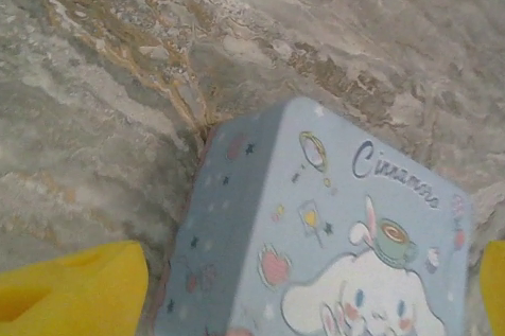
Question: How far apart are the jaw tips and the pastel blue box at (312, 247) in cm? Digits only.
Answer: 10.1

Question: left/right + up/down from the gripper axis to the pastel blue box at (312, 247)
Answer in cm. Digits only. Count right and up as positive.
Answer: (0.1, -6.7)

